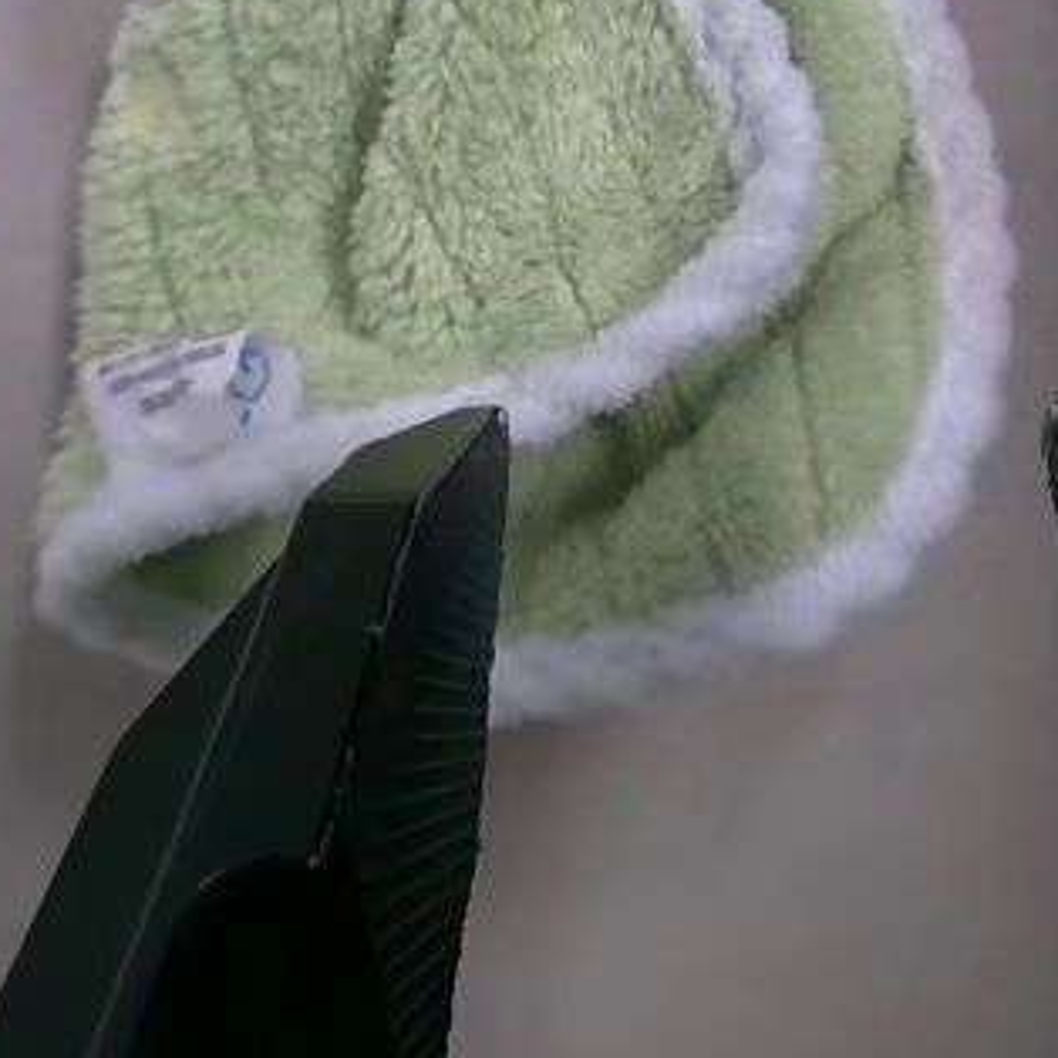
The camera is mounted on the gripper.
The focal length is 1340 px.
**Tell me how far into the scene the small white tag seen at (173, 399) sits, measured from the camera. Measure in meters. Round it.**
0.13 meters

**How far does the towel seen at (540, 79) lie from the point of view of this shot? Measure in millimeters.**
141 millimeters

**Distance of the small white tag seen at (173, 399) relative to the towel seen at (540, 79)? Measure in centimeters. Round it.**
5 centimeters

